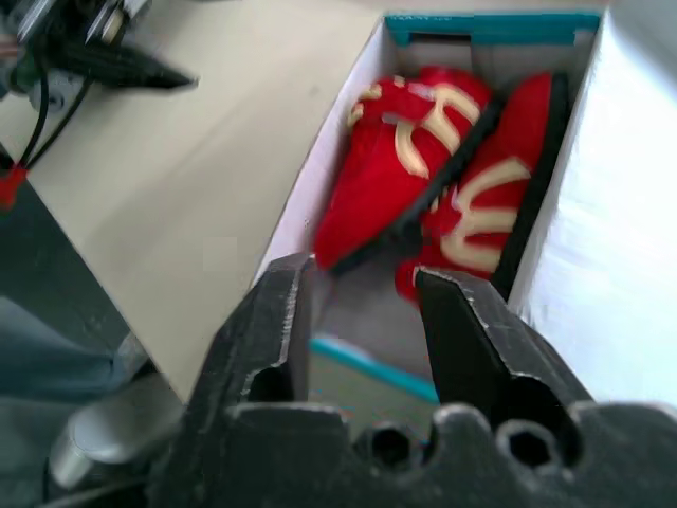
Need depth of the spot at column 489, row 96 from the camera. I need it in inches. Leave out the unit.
8.1
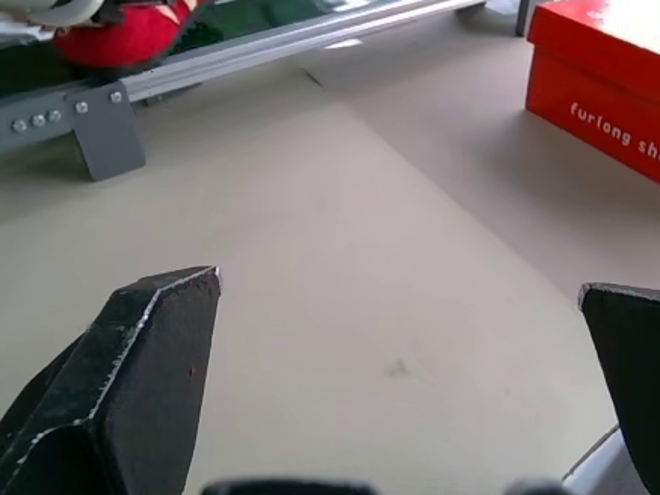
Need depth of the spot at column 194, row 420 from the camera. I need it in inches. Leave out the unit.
3.4
